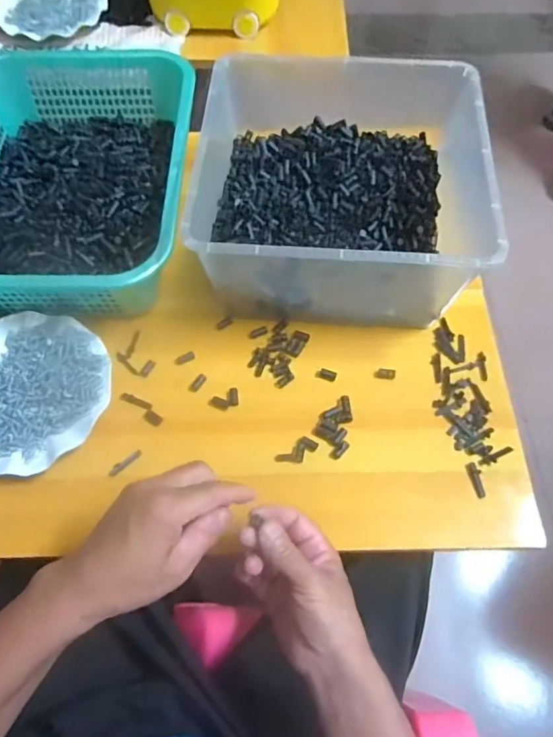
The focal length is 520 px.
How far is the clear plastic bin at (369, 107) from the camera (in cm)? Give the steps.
Opposite edges: (181, 223), (504, 223)
Real size ~ 36.9 cm
Size in pixels = 504 - 181 = 323 px
Distance from the camera = focal length * real size / size in pixels = 520 * 36.9 / 323 = 59.4 cm
